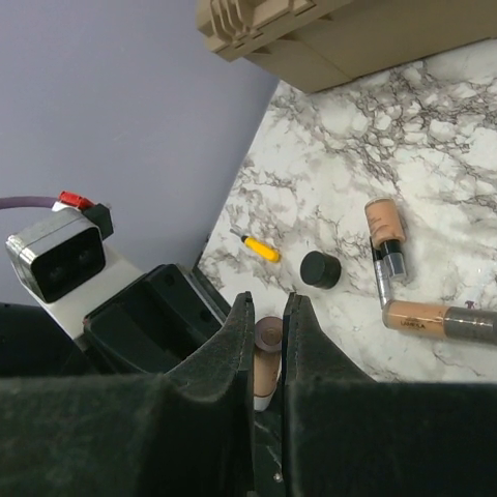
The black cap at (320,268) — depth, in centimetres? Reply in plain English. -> Roughly 51.2 cm.
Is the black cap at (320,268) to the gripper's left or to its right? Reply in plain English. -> The answer is right.
